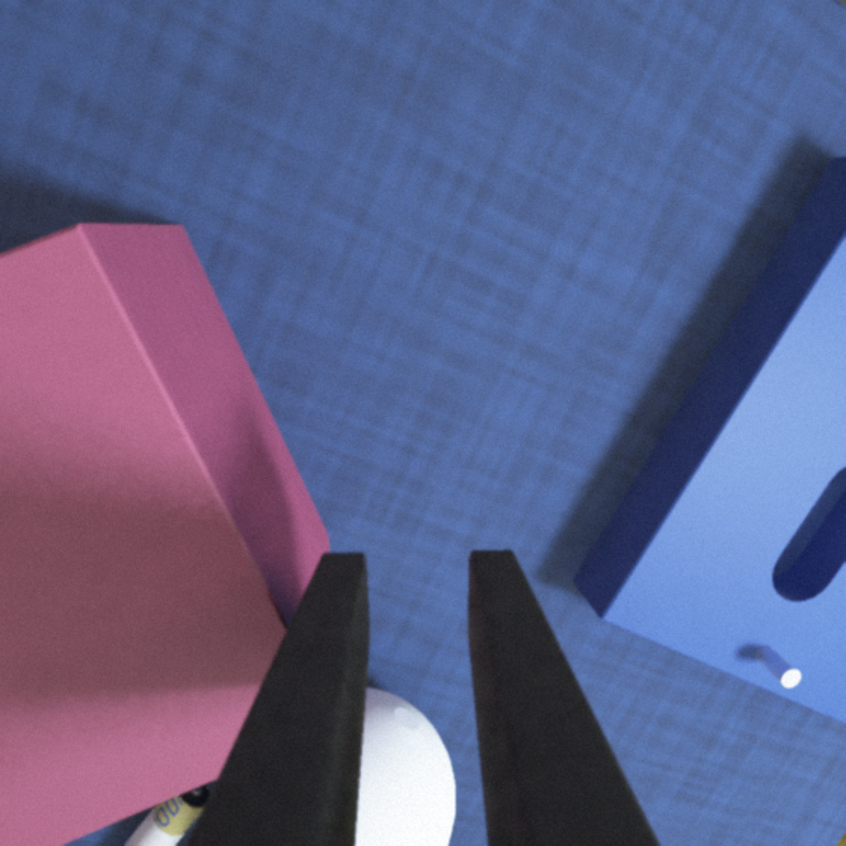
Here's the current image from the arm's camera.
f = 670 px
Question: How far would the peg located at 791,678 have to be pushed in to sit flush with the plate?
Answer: ~1.0 centimeters

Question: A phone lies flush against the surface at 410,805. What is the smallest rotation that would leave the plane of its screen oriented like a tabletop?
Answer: ~44°

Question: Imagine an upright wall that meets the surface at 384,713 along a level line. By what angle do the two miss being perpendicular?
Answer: ~89°

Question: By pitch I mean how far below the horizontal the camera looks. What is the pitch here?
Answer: ~71°

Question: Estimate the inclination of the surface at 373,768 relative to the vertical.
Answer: ~32°

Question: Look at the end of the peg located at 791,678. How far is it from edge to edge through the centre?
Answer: ~0.5 centimeters

